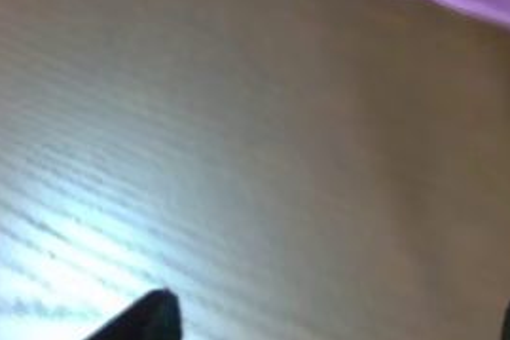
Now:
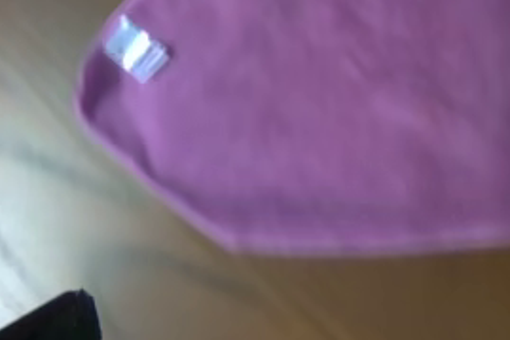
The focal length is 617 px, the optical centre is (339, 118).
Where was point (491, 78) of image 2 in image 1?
out of view
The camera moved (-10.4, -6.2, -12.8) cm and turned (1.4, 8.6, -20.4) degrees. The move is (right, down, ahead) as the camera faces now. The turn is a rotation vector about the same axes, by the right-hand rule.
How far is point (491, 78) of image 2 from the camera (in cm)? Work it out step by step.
Same point in image 1: out of view, so can't triangulate
Depth ≈ 35.6 cm
